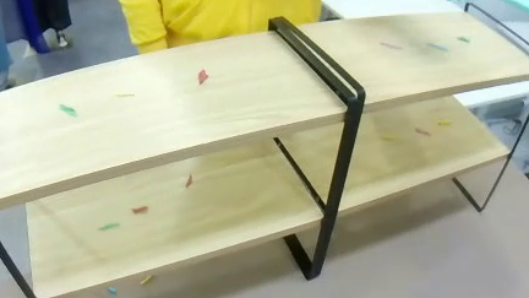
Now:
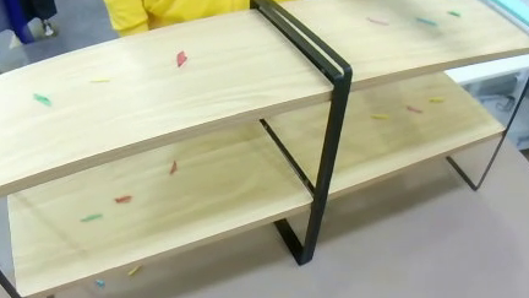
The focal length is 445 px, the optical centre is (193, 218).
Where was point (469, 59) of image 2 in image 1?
[477, 84]
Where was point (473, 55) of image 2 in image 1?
[481, 80]
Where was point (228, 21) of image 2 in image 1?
[247, 41]
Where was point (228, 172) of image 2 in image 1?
[242, 187]
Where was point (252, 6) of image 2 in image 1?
[271, 28]
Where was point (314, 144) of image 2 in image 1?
[325, 162]
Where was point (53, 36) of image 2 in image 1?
[67, 47]
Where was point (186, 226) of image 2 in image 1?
[201, 237]
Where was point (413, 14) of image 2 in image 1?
[424, 39]
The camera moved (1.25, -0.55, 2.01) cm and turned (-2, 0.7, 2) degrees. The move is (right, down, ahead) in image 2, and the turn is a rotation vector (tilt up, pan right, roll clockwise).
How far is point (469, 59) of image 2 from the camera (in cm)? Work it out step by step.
In image 1: (477, 84)
Lens distortion: too large to triangulate
Depth by eye ≈ 46.4 cm
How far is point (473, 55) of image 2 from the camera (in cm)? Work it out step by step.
In image 1: (481, 80)
Lens distortion: too large to triangulate
Depth by eye ≈ 46.4 cm
